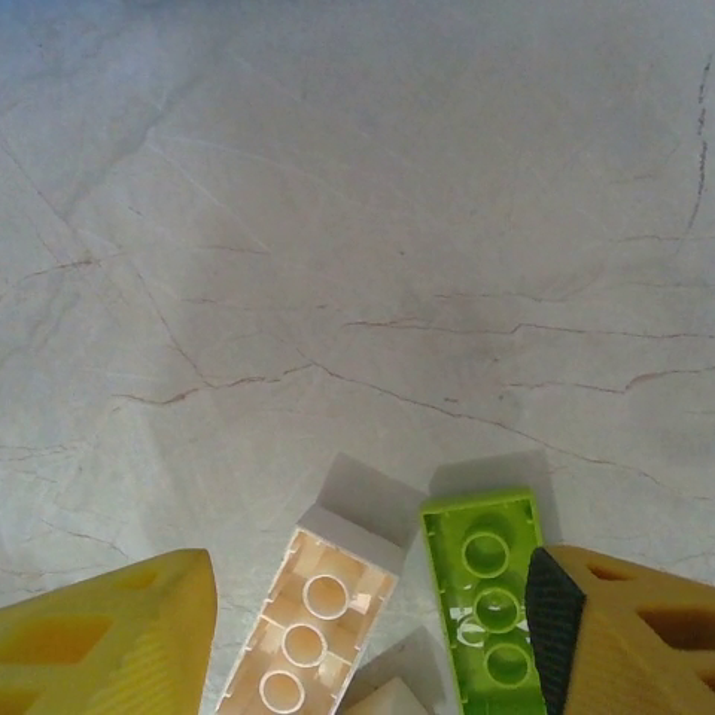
If the beige lego at 334,581 tows the green lego at 483,536 behind it, which way is the pair heading in the image, right or left?
left
Where, right or left, would the green lego at 483,536 be in a top-bottom flipped copy of the picture?
right
